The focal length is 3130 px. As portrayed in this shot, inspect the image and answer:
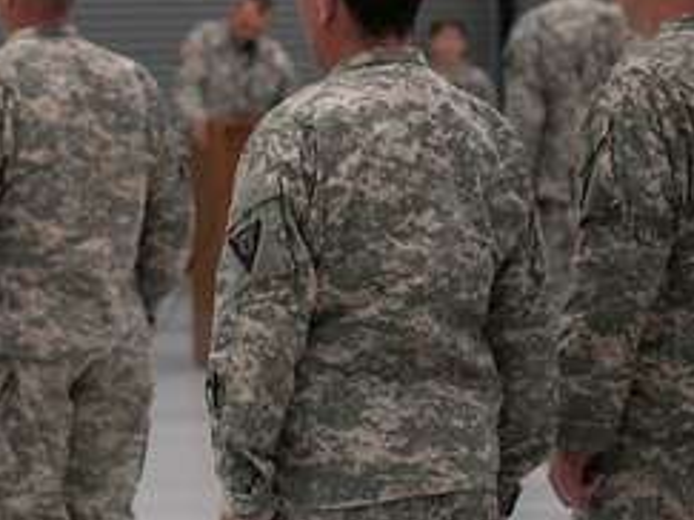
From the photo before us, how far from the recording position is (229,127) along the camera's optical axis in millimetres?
15096

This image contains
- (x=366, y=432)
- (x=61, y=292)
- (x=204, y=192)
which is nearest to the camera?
(x=366, y=432)

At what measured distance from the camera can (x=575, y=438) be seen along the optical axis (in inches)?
205

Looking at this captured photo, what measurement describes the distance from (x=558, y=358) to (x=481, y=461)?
1.29 ft

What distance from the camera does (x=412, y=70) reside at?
193 inches

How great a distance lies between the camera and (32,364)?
23.3 feet

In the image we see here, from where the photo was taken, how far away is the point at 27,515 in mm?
7116

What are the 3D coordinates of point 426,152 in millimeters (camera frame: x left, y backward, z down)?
(-123, -4840, -165)

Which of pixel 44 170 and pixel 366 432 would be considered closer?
pixel 366 432

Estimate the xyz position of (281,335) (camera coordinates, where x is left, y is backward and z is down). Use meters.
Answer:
(0.10, -4.71, 0.11)

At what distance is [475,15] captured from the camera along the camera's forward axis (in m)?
22.5

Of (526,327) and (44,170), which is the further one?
(44,170)

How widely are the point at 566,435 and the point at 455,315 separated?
45 centimetres

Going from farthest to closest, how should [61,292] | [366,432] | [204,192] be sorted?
[204,192] > [61,292] > [366,432]

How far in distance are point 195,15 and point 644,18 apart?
623 inches

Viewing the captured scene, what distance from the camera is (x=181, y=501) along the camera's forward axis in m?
11.3

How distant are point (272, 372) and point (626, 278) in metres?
0.76

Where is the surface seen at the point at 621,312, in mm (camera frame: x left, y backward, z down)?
(-453, -5196, 87)

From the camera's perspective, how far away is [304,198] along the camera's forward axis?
477 cm

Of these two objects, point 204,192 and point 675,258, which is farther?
point 204,192

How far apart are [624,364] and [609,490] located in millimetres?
236

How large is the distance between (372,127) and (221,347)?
410 mm

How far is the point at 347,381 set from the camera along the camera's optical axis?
4812mm
